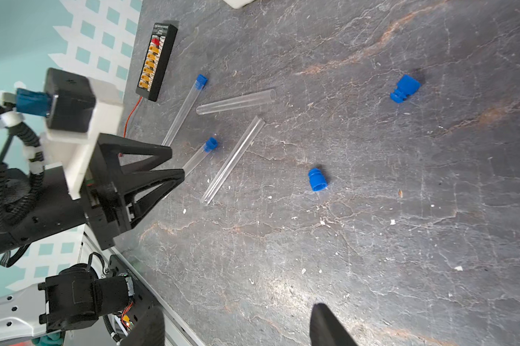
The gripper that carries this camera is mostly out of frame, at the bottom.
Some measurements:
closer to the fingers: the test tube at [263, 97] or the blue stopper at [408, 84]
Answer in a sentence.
I'd say the blue stopper.
